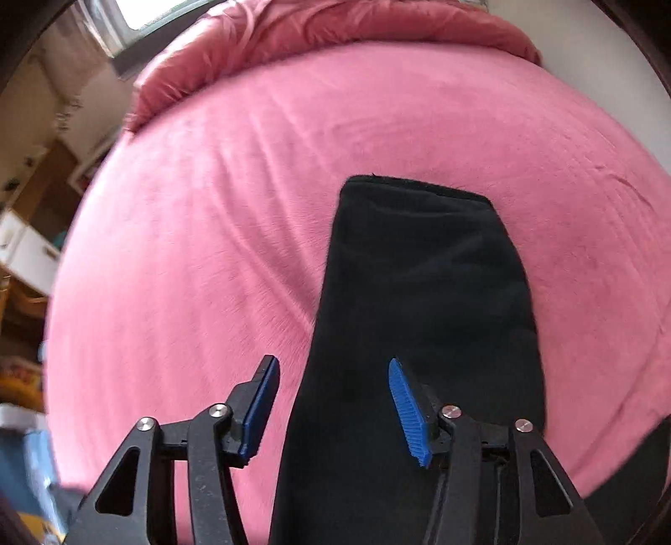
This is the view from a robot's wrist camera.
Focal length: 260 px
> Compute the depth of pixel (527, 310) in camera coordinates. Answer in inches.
The depth is 5.5 in.
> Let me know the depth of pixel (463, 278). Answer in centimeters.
I'd say 15.6 cm.
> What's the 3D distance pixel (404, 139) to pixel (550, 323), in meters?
~0.226 m
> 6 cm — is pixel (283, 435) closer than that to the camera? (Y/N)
N
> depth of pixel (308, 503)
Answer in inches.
4.3 in or so.
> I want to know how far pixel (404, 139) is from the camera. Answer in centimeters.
I'd say 23.5 cm.
